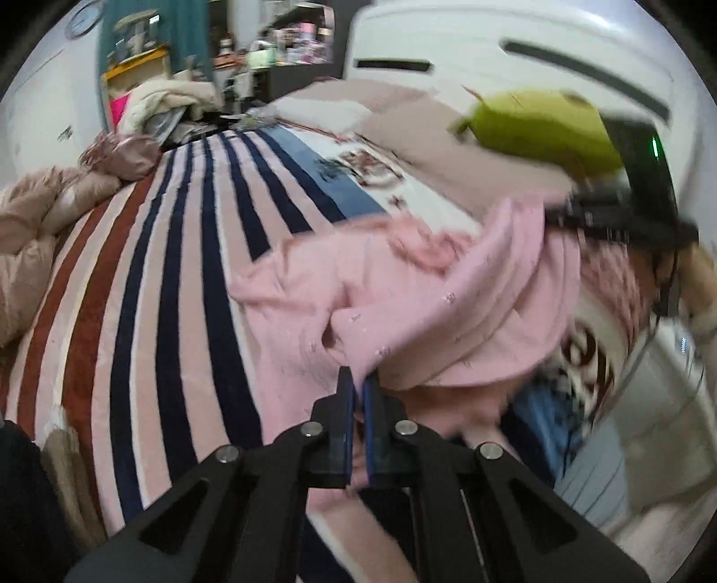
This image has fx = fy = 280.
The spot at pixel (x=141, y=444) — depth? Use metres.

0.167

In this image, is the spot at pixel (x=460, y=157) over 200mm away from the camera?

Yep

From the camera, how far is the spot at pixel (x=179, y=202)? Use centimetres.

48.1

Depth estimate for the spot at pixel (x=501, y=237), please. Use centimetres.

16.9

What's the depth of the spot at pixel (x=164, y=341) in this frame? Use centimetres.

24.8

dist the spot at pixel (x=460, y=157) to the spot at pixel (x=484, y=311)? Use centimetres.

42.2

